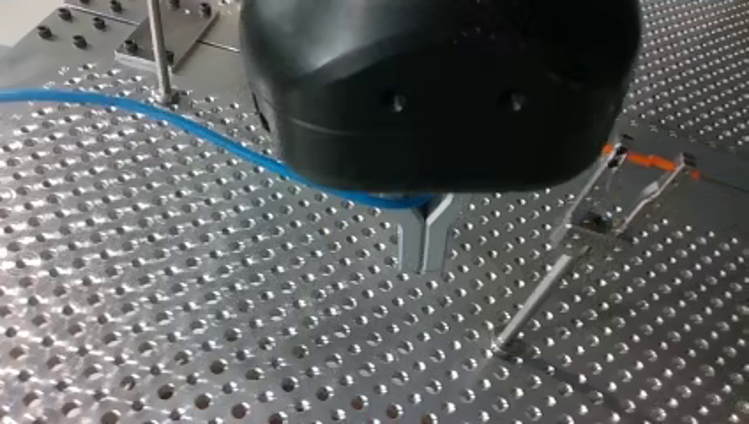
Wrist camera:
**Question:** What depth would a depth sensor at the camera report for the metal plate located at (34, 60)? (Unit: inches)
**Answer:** 16.7 in.

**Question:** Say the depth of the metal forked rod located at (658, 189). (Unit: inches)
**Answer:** 8.6 in.

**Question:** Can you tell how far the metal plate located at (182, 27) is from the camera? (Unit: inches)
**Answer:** 18.8 in.

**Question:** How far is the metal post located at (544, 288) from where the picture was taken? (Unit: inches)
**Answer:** 11.2 in.

